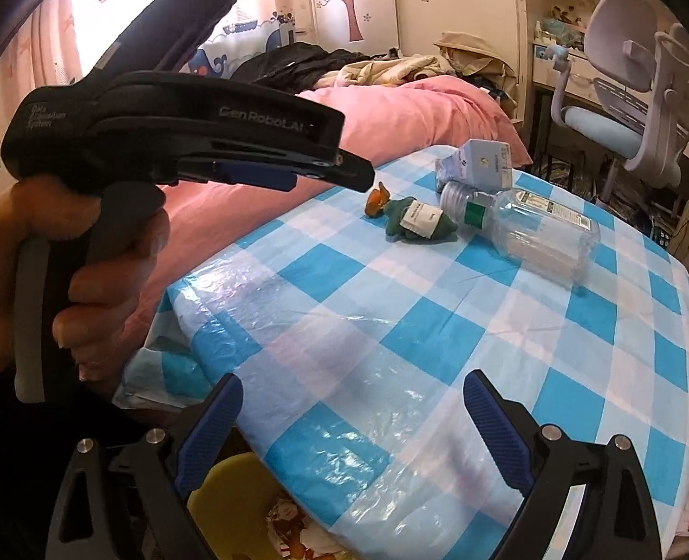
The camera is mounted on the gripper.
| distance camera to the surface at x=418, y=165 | 39 cm |
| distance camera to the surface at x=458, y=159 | 23 cm |
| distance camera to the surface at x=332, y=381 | 17 cm |
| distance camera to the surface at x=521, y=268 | 23 cm |
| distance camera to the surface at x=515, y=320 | 19 cm |
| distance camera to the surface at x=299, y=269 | 25 cm |
